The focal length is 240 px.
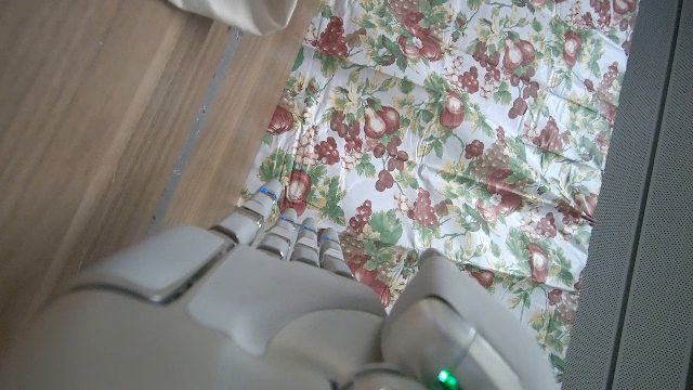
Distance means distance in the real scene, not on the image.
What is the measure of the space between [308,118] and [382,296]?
0.402 metres

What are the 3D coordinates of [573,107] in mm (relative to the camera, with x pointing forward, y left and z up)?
(650, -626, 233)

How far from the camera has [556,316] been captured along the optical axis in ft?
2.003

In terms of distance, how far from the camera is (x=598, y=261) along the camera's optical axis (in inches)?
44.00

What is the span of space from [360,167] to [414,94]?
0.662 feet

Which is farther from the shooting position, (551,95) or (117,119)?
(551,95)

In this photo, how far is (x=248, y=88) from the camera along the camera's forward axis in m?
0.336

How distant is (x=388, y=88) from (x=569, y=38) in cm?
55.0

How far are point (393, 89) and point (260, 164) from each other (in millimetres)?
340

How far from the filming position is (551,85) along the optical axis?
63.8 centimetres

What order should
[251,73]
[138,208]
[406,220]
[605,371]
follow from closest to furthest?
[138,208] → [251,73] → [406,220] → [605,371]

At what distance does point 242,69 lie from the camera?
11.68 inches

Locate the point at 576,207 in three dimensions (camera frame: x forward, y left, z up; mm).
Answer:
(634, -619, -16)

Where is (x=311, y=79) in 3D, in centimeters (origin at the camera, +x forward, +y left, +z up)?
(54.6, 6.9, 25.5)

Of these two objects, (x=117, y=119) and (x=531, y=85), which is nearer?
(x=117, y=119)

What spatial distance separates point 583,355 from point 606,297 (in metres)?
0.267

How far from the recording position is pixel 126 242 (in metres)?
0.204

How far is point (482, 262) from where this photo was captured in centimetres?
55.8

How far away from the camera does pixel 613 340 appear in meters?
1.019

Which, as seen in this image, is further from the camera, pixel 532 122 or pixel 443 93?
pixel 532 122

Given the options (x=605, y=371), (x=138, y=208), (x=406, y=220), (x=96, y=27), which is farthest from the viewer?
(x=605, y=371)

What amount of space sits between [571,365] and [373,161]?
1.373m

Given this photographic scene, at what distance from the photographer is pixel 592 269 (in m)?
1.131
